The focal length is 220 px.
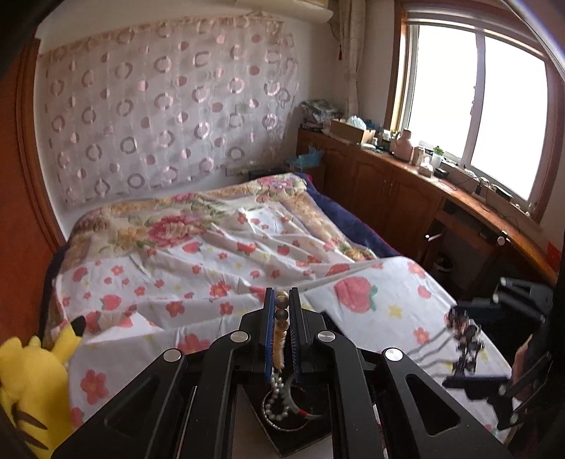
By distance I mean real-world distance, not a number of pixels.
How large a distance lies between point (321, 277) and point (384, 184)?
1.079 metres

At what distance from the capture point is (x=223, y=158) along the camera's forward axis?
180.1cm

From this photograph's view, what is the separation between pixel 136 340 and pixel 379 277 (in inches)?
16.62

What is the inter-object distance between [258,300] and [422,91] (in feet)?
6.618

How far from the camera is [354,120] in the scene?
1476 millimetres

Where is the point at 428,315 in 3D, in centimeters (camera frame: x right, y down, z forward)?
(25.8, 13.2, 30.4)

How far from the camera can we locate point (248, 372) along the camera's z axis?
0.065 m

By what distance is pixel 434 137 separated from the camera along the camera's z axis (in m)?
1.317

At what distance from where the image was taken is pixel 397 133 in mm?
1420

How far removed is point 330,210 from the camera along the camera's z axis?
3.647 feet

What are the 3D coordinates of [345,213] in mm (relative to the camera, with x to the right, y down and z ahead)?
(332, -140, 1091)

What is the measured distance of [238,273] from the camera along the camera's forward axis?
703 mm

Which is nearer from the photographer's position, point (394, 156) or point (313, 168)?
point (394, 156)

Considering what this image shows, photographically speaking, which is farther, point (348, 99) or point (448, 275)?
point (348, 99)

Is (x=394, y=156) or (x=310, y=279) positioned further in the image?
(x=394, y=156)

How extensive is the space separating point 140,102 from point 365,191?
1873 mm

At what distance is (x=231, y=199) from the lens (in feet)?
3.653
